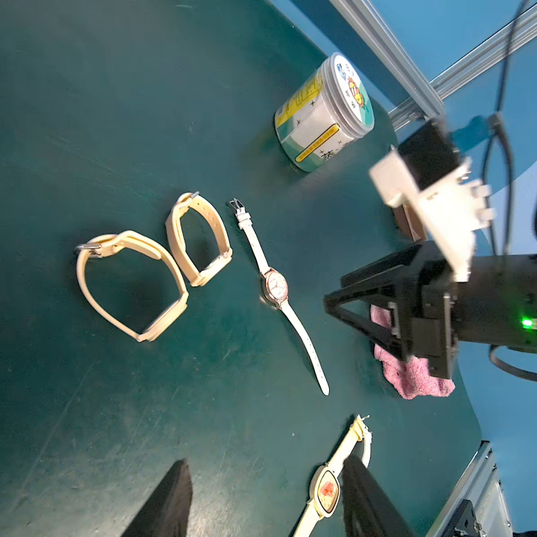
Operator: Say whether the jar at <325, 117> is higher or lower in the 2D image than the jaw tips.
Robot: The jar at <325, 117> is higher in the 2D image.
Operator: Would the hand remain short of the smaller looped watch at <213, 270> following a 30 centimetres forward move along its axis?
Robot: No
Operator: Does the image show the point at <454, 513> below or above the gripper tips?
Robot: The point at <454, 513> appears below the gripper tips in the image.
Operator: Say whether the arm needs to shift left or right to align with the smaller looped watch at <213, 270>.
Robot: It's left for the smaller looped watch at <213, 270>.
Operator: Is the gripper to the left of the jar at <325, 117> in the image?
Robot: Yes
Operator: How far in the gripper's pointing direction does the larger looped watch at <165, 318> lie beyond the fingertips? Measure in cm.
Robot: About 9 centimetres along the axis.
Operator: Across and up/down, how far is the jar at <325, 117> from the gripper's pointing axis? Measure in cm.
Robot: The gripper should go 6 centimetres right and 10 centimetres up.
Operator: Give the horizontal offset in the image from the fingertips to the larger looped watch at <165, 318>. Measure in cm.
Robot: From here, 6 centimetres left.
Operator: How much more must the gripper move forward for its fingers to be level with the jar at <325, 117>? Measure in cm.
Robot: Looks like 30 centimetres.
